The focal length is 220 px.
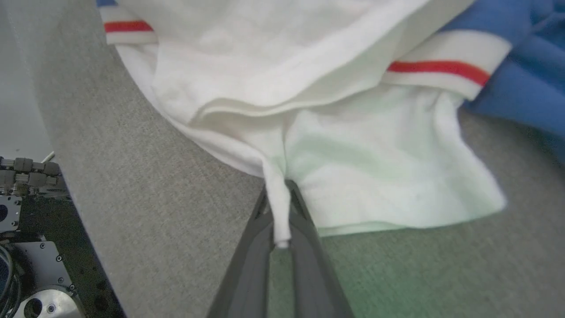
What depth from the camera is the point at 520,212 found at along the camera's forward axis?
0.08 m

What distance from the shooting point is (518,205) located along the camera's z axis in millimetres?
85

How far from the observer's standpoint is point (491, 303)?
82mm

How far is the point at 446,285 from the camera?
8.5 centimetres

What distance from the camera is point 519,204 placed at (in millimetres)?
85

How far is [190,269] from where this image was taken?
3.85 inches

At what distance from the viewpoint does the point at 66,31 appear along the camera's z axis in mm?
136

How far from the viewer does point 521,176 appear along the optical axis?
0.09 metres
